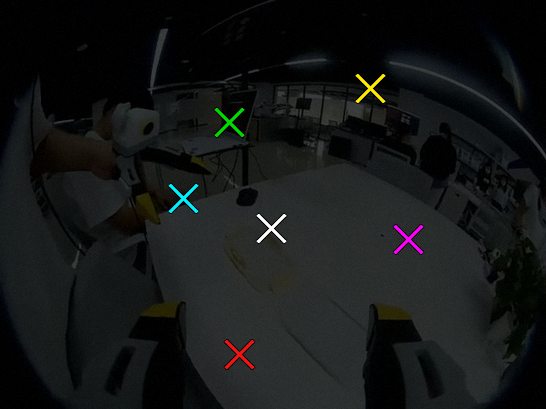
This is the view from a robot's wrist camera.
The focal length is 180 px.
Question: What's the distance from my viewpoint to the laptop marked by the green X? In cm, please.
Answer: In this image, the depth of the laptop marked by the green X is roughly 81.5 cm.

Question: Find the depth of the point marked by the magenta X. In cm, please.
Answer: The point marked by the magenta X sits 48.6 cm from the camera.

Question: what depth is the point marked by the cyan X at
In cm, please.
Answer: Relative to the camera, the point marked by the cyan X sits at a depth of 95.6 cm.

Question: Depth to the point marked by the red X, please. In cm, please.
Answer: The point marked by the red X has a depth from the camera of 22.1 cm.

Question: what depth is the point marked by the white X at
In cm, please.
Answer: The camera's distance to the point marked by the white X comes out to 49.7 cm.

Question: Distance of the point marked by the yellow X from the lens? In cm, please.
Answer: Relative to the camera, the point marked by the yellow X sits at a depth of 339.8 cm.

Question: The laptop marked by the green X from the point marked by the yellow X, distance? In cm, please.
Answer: The laptop marked by the green X and the point marked by the yellow X sit about 487.9 cm from each other.

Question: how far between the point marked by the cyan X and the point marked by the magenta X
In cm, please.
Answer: From the point marked by the cyan X to the point marked by the magenta X it is 110.5 cm.

